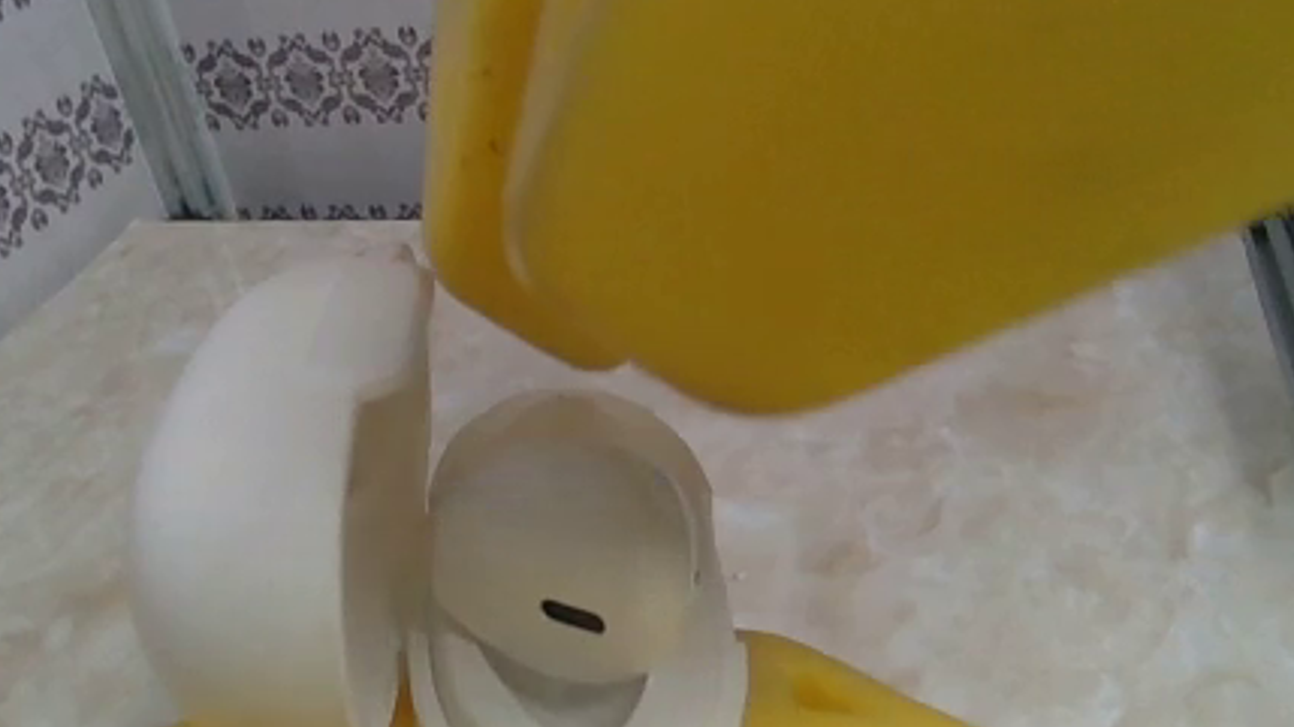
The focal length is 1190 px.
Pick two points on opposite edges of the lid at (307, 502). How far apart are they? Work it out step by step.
True size ~ 1.7 cm
Edges: (137, 492), (420, 510)
Apparent size = sqrt((420 - 137)**2 + (510 - 492)**2) = 284 px
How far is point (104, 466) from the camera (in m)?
0.60
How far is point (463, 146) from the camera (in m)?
0.07
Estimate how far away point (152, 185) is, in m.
0.89
